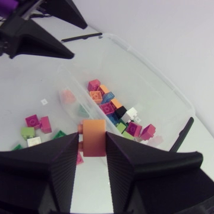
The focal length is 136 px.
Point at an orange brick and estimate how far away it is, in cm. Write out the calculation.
Position in the image: (94, 137)
Edges: (91, 118), (92, 156)
Size in pixels = √((92 - 91)² + (156 - 118)²) = 38 px
Actual size ≈ 3.0 cm
Distance = focal length × actual size / size in pixels = 136 × 3.0 / 38 = 10.7 cm
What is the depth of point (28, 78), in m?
0.407
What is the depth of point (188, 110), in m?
0.230
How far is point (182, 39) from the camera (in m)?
0.402
